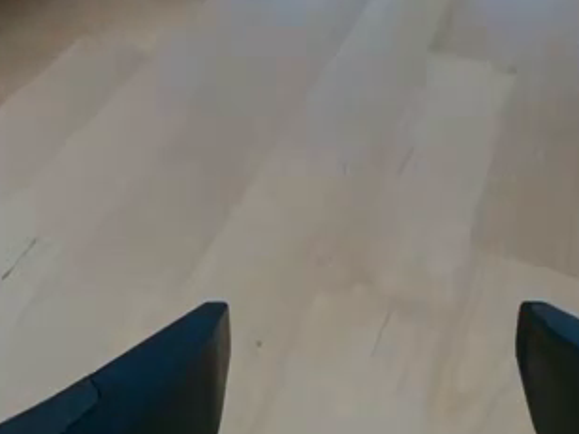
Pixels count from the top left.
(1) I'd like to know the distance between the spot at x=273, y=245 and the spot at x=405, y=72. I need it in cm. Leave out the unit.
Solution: 13.3
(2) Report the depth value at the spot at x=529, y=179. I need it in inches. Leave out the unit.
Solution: 10.3
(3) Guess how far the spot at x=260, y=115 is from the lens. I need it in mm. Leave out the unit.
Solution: 295
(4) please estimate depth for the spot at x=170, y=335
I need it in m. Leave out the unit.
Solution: 0.089
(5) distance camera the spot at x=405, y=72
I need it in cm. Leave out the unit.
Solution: 31.6
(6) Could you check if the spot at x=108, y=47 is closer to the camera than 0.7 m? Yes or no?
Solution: yes
